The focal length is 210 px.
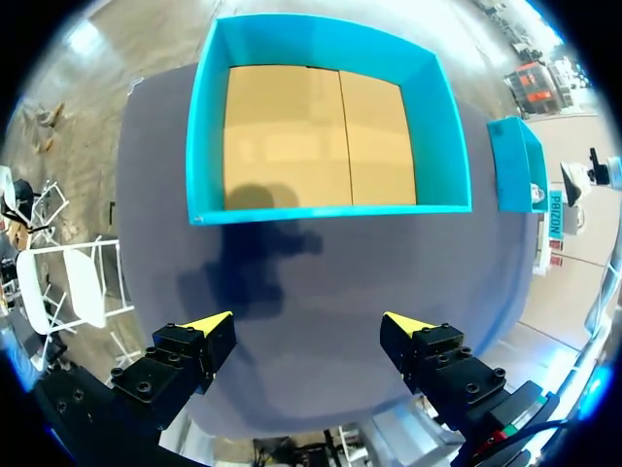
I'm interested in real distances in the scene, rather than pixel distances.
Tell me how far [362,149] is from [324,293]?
268 millimetres

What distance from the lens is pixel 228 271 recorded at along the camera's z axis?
323mm

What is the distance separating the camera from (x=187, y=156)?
6.36 inches

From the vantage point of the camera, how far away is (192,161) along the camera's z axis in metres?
0.163

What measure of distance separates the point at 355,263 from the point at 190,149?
1.025 feet

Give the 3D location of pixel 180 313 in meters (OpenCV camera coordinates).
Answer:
(-0.242, 0.141, 0.313)

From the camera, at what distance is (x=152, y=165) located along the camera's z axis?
10.60 inches

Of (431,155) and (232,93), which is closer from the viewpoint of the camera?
(232,93)

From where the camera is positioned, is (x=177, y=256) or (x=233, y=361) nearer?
(x=177, y=256)

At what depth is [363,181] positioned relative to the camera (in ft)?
1.123

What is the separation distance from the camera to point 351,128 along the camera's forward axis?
32.6cm

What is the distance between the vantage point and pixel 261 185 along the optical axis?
1.018ft

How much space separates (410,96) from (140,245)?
0.601m

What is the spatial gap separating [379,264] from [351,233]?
0.086 meters

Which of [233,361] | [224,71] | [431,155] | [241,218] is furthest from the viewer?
[233,361]

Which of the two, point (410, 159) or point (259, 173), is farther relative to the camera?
point (410, 159)

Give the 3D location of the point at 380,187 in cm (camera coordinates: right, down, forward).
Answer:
(12.9, -9.3, 35.0)

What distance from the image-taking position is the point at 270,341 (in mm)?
355

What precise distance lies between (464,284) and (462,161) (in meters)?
0.381

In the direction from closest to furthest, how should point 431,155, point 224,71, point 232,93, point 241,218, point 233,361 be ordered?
point 241,218, point 224,71, point 232,93, point 431,155, point 233,361

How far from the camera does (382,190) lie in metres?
0.352

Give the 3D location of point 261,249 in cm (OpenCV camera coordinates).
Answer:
(-7.7, 1.8, 32.9)

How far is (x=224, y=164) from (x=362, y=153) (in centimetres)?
23.8
